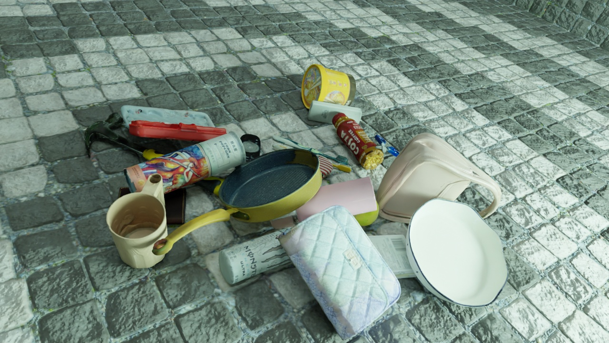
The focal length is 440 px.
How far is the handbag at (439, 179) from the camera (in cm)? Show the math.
Opposite edges: (376, 192), (501, 192)
Real span across the view ≈ 25.1 cm
Span in pixels = 501 - 376 = 125 px
Depth = focal length * real span / span in pixels = 440 * 25.1 / 125 = 88.4 cm
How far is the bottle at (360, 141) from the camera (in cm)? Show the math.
Opposite edges: (334, 115), (378, 165)
Real span across the view ≈ 16.1 cm
Span in pixels = sqrt((378 - 334)^2 + (165 - 115)^2) = 67 px
Depth = focal length * real span / span in pixels = 440 * 16.1 / 67 = 105.7 cm
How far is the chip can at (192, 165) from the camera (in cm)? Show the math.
Opposite edges: (129, 187), (244, 147)
Real span across the view ≈ 22.8 cm
Span in pixels = sqrt((244 - 129)^2 + (187 - 147)^2) = 122 px
Depth = focal length * real span / span in pixels = 440 * 22.8 / 122 = 82.2 cm
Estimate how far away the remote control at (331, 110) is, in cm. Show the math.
Opposite edges: (309, 109), (360, 118)
Real span across the view ≈ 13.6 cm
Span in pixels = sqrt((360 - 309)^2 + (118 - 109)^2) = 52 px
Depth = focal length * real span / span in pixels = 440 * 13.6 / 52 = 115.1 cm
